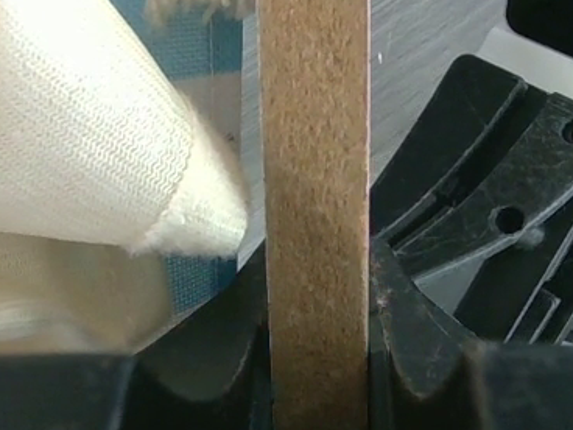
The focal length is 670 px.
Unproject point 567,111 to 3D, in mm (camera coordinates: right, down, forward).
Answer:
(79, -29, 181)

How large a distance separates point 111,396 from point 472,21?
0.559 m

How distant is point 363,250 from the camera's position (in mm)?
82

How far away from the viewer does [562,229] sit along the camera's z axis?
0.588 feet

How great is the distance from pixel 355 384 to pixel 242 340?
0.051ft

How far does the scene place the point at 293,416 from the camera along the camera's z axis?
8.9cm

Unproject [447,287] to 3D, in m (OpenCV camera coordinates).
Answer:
(0.043, 0.019, 0.176)

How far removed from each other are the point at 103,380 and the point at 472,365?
0.019 m

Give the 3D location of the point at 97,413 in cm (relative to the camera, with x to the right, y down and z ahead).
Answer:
(-0.9, 1.0, 3.4)

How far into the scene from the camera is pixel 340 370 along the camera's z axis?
87 millimetres

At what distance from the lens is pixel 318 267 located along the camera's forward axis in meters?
0.083

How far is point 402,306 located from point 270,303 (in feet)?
0.067

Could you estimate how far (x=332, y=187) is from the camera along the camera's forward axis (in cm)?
8.0

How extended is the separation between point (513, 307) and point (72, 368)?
16.8cm

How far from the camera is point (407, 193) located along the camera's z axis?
18.3 cm

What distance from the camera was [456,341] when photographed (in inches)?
3.23

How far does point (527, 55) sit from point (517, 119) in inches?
1.53

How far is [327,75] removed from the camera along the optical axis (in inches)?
2.94
